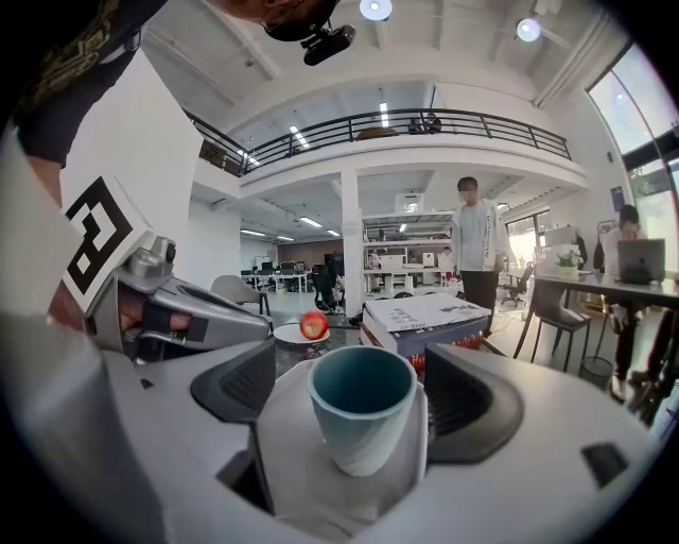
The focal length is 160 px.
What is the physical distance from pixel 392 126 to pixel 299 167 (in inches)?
71.92

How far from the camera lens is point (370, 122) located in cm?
234.8

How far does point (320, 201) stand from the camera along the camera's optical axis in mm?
4076

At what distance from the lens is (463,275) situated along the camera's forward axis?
140.1 centimetres

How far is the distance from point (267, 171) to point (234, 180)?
0.87 metres

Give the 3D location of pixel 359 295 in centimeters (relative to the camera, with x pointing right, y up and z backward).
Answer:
(21.5, -41.8, -236.5)

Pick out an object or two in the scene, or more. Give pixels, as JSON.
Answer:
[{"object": "cup", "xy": [363, 420]}]

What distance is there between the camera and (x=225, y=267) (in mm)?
3893

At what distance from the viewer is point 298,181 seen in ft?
8.36

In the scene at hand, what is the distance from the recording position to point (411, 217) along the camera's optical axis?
7.487ft

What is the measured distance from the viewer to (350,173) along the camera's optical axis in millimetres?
2303

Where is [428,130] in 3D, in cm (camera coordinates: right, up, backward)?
(146.5, 242.2, -211.7)

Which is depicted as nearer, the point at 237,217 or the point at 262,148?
the point at 262,148

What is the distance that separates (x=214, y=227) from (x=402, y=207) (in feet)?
14.78

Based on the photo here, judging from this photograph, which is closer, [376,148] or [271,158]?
[376,148]

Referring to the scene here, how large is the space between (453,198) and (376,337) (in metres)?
4.62

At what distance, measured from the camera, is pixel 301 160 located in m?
2.42

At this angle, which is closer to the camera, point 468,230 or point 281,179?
point 468,230
